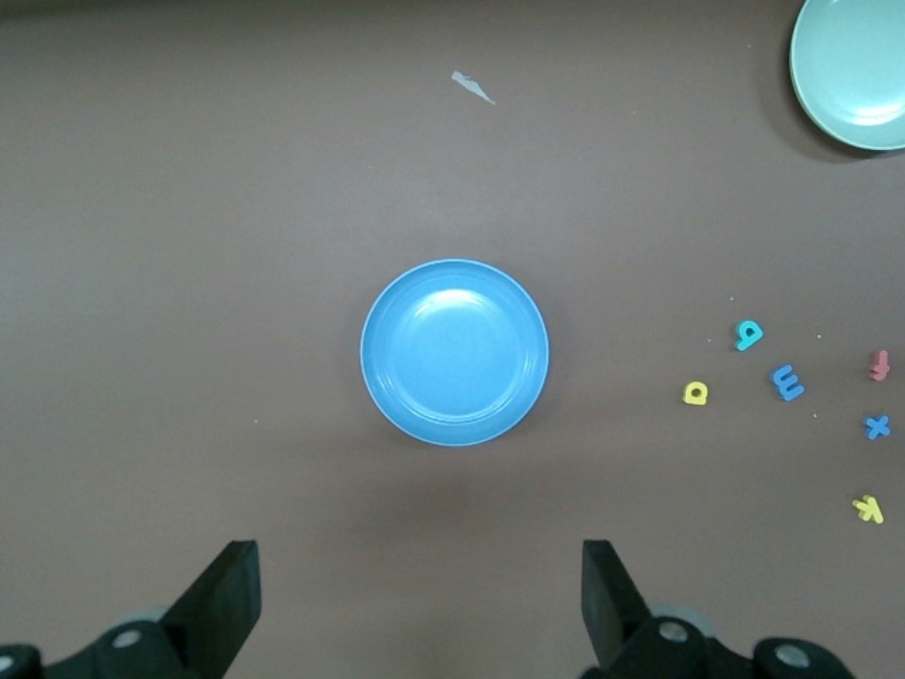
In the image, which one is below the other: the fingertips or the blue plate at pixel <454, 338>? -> the fingertips
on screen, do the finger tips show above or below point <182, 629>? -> above
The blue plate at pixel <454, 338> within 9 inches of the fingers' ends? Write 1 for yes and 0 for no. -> 0
